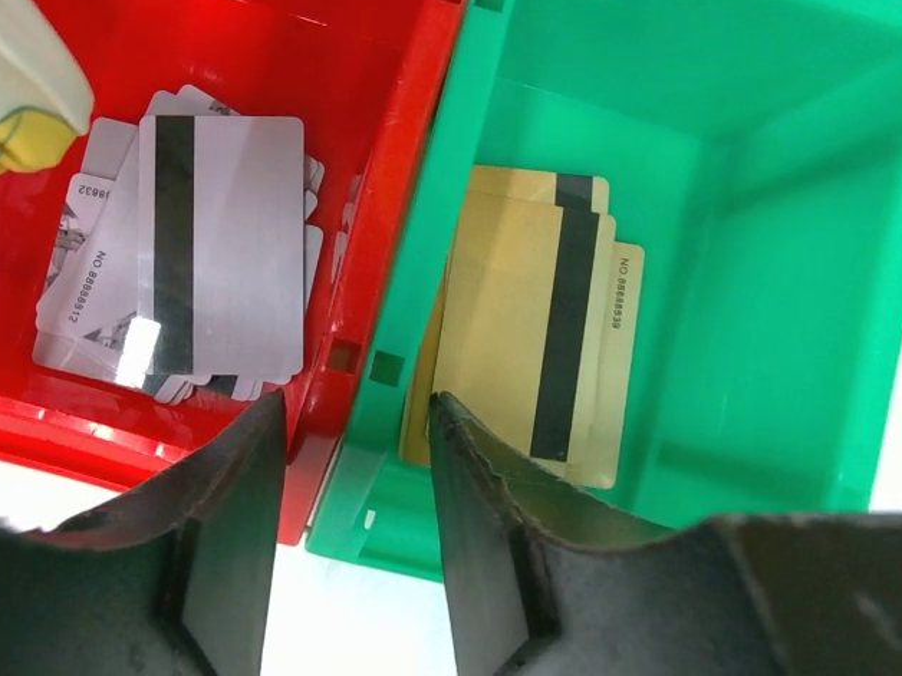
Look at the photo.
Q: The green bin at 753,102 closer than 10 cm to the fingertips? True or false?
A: false
